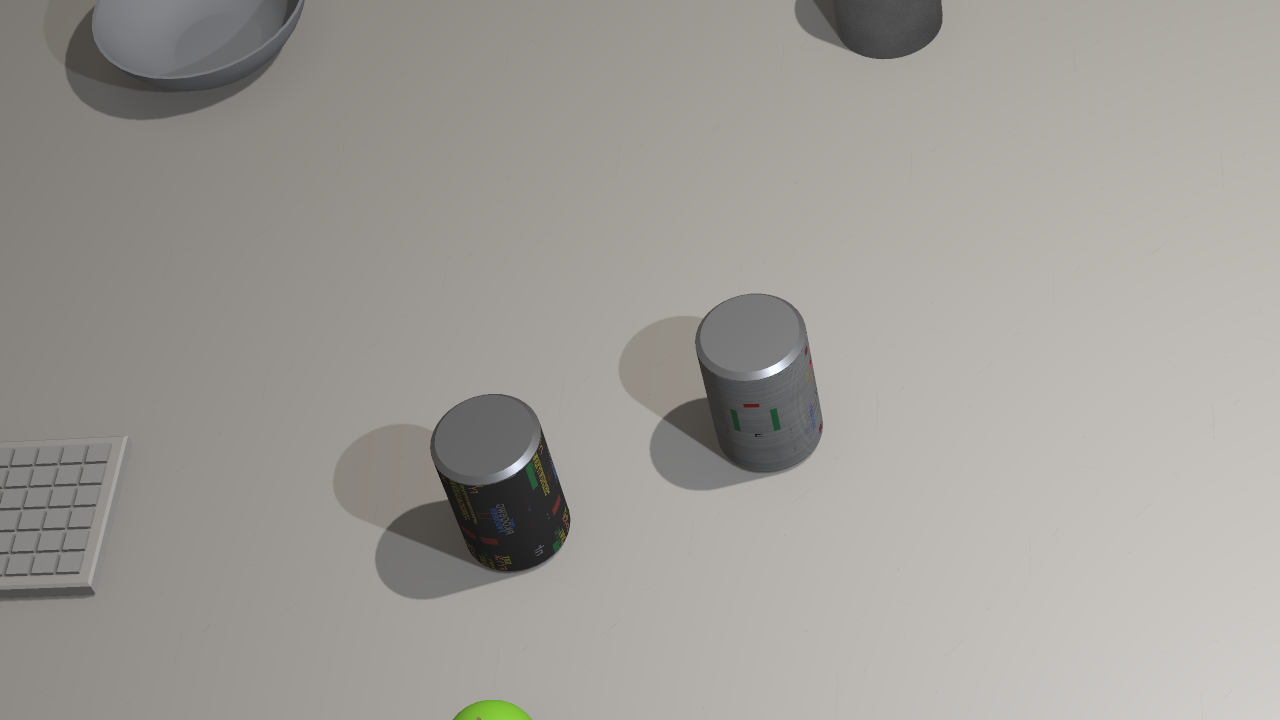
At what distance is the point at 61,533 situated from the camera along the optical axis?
169.5 cm

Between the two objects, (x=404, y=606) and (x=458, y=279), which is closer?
(x=404, y=606)

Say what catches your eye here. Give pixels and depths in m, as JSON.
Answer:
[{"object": "can", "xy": [501, 482], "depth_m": 1.547}]

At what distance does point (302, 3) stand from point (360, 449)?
16.96 inches

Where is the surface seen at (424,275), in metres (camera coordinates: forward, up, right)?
(1.813, 0.064, -0.163)

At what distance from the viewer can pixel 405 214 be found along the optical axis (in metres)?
1.856

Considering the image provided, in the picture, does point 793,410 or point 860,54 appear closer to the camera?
point 793,410

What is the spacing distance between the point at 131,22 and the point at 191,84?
0.414ft

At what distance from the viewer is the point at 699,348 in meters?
1.583

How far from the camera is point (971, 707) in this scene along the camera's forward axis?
4.940ft

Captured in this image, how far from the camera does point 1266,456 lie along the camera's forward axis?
62.39 inches

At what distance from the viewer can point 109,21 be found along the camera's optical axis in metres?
1.995

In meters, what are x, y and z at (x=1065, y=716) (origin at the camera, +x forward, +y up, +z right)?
(1.491, -0.221, 0.264)

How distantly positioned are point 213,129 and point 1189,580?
877 mm

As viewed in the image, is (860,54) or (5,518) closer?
(5,518)

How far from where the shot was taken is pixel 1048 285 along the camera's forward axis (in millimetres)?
1705

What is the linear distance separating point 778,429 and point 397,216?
408mm

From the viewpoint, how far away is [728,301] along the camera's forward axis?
5.254 feet
